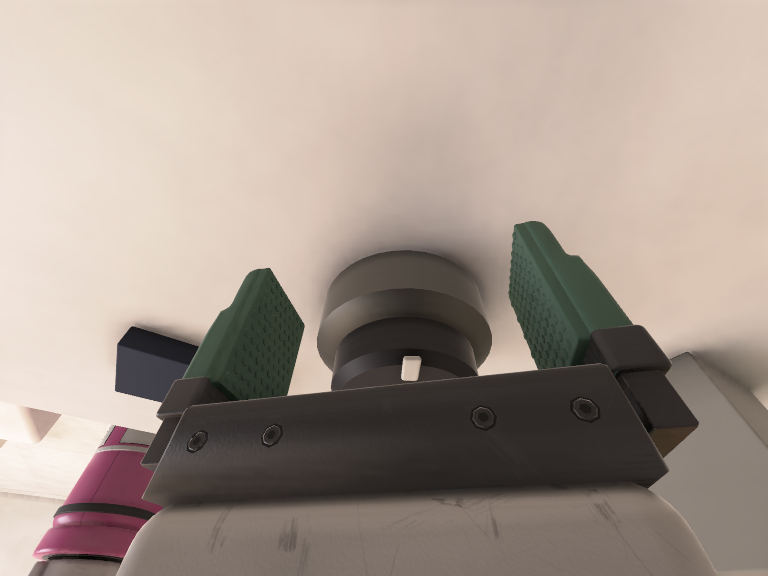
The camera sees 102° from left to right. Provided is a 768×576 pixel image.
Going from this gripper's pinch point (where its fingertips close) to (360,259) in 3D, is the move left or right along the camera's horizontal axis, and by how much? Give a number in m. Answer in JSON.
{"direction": "left", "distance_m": 0.020}

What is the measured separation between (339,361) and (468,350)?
7.6 cm

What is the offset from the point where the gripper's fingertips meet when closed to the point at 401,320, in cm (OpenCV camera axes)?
(0.6, 2.1, 4.5)

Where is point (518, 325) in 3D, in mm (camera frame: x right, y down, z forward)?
(109, 30, 250)

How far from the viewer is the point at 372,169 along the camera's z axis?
0.165m

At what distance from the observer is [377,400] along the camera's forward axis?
6.5 cm

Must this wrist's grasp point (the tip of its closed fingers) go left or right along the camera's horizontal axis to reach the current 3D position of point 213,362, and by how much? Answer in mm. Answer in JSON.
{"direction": "left", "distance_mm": 55}

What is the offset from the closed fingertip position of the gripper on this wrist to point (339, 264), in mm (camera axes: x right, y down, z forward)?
(-34, -13, 79)

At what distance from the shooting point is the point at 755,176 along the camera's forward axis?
0.539 feet

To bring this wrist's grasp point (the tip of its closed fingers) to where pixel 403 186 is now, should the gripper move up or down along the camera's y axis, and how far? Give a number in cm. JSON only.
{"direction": "up", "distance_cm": 5.4}

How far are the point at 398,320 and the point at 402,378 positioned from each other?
0.032 meters

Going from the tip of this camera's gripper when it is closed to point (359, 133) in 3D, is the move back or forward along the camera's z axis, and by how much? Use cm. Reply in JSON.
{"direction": "forward", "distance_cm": 2.2}

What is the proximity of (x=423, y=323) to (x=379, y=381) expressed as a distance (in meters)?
0.041

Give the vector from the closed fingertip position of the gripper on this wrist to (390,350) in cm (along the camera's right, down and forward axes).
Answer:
(-0.1, 3.5, 3.1)

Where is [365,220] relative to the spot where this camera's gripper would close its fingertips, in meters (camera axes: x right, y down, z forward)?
(-0.015, -0.038, 0.055)

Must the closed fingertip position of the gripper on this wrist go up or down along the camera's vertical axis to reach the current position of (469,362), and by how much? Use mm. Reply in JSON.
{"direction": "down", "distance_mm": 44}

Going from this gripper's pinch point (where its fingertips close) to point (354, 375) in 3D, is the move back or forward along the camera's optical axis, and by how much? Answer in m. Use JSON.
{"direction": "forward", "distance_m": 0.039}

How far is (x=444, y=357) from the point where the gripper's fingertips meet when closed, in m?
0.059

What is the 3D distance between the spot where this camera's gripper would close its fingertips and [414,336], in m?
0.048

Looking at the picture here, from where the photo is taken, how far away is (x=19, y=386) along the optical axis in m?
0.332
